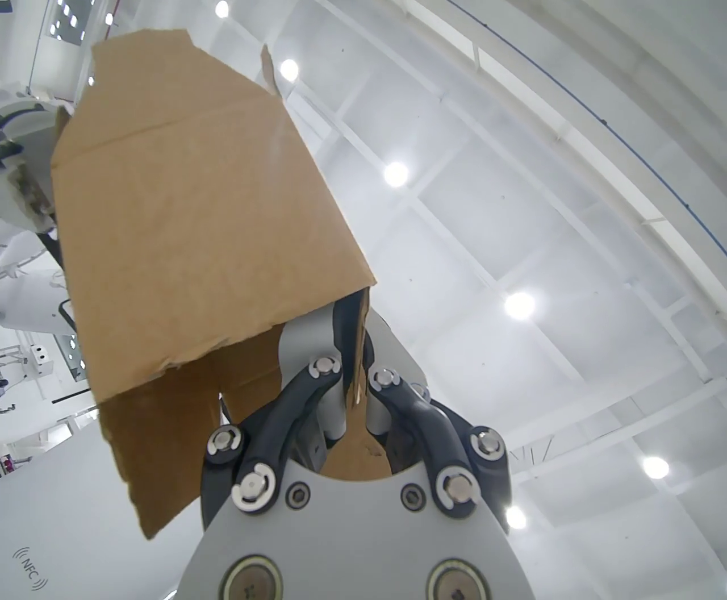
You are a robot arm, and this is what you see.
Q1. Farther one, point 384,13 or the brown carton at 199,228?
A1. Point 384,13.

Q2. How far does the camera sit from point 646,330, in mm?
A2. About 3698mm.

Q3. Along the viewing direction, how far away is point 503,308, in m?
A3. About 4.54m.

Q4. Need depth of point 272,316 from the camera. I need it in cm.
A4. About 10cm.

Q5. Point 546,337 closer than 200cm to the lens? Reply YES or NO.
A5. NO.

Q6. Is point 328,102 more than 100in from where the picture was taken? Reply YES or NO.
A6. YES.

